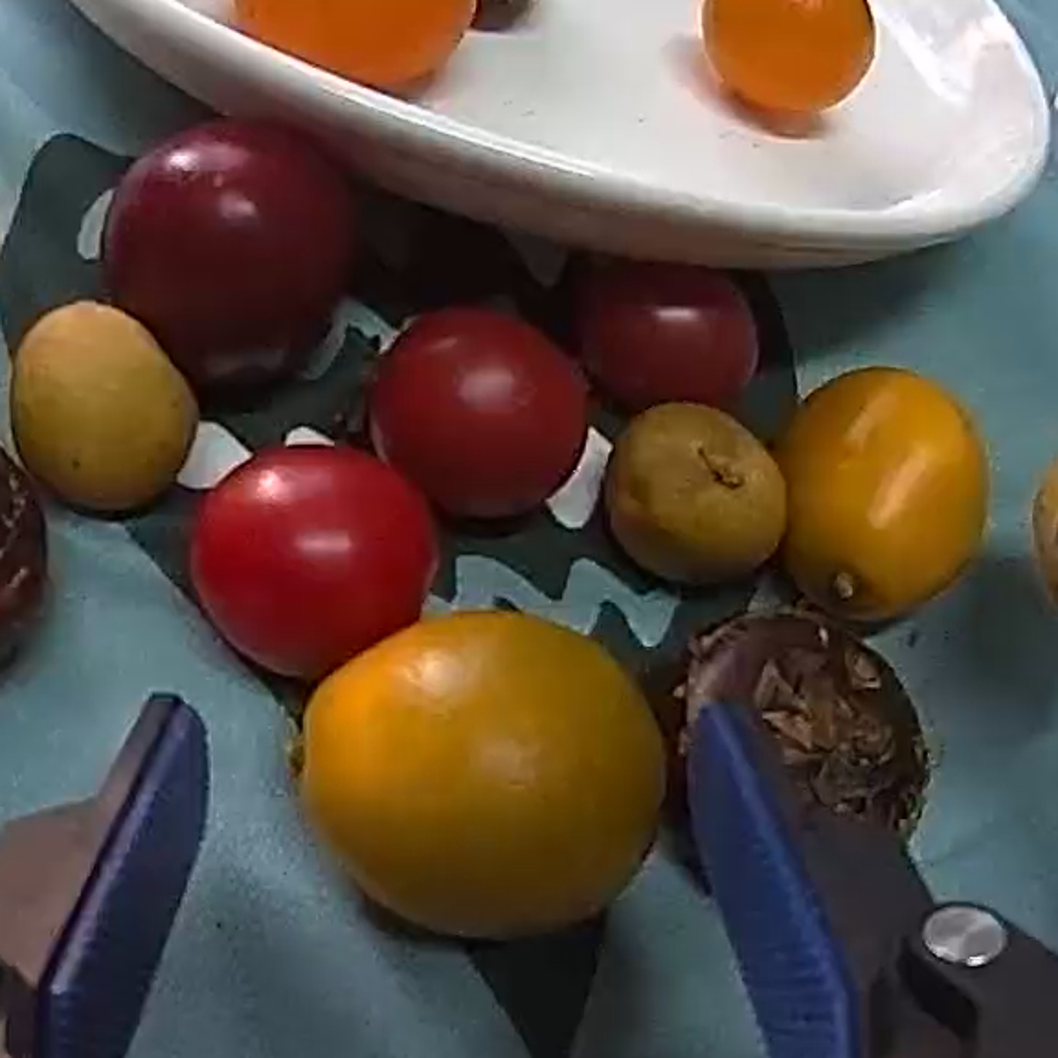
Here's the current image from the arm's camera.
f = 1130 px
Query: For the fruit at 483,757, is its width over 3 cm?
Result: yes
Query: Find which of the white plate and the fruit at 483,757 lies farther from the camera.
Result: white plate
